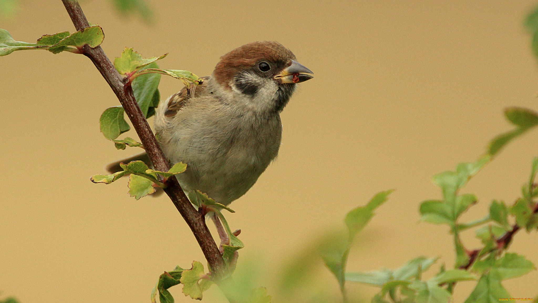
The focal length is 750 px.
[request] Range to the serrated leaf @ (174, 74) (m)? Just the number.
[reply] 0.280
